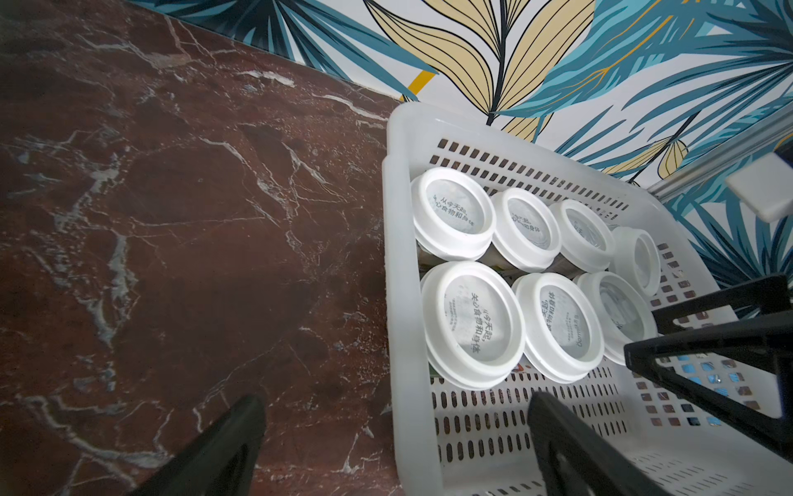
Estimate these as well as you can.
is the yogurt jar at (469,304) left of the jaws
No.
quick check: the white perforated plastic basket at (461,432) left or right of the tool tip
Right.
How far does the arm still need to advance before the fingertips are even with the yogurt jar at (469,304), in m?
About 0.081 metres.
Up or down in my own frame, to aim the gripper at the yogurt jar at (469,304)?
Down.
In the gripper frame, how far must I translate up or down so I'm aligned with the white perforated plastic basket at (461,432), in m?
Down 0.124 metres.
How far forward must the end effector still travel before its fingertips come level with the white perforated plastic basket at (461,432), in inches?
About 2.6 inches.
